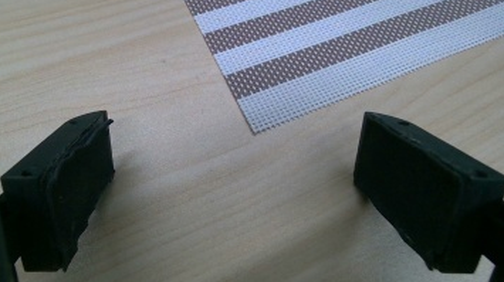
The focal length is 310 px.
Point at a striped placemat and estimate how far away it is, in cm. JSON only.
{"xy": [324, 19], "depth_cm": 13.4}
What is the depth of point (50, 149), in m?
0.070
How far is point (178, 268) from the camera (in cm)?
8.9
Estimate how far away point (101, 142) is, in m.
0.084
